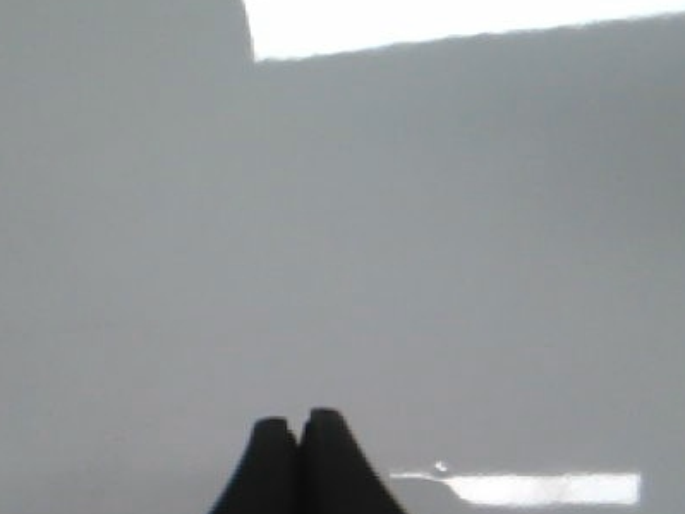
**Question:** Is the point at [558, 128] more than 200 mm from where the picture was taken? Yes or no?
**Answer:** Yes

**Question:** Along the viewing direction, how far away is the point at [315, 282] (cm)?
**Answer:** 26.2

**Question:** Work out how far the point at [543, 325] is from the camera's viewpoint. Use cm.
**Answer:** 25.3

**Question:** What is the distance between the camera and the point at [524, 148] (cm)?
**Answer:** 26.6

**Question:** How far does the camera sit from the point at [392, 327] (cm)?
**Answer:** 25.6

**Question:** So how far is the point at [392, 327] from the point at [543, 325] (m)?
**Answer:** 0.044

